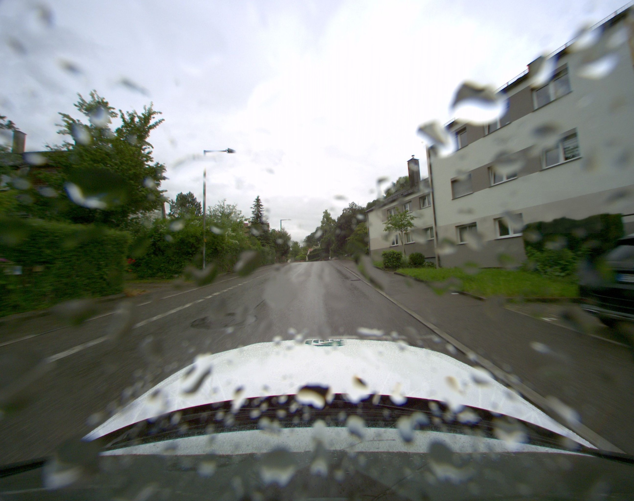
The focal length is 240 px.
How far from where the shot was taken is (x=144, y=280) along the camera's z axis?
44.2ft

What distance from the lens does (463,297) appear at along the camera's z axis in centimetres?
661

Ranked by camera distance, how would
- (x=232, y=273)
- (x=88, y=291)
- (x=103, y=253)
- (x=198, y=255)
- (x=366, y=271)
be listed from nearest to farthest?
(x=88, y=291), (x=103, y=253), (x=198, y=255), (x=366, y=271), (x=232, y=273)

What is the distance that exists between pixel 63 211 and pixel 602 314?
20.8 meters

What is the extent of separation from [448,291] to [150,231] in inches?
622

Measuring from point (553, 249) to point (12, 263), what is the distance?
15281 millimetres

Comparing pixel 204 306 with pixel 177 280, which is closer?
pixel 204 306

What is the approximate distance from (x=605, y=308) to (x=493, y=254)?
10101mm

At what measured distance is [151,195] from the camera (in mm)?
14838

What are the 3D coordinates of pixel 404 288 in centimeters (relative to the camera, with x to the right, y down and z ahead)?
(306, 142, 875)

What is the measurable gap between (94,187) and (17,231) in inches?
354

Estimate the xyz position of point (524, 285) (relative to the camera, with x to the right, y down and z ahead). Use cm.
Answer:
(582, 102, 681)

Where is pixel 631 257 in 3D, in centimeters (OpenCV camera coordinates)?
(417, 12, 319)

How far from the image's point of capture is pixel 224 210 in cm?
2475

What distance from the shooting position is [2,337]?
5178 mm

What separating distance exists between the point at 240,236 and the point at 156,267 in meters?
7.18

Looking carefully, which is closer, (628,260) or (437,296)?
(628,260)

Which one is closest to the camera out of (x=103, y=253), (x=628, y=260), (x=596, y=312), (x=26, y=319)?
(x=628, y=260)

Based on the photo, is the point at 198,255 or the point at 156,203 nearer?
the point at 198,255

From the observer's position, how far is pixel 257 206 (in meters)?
33.4

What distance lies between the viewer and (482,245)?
501 inches

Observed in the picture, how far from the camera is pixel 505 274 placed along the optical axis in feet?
27.1

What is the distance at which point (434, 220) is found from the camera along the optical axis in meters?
15.5
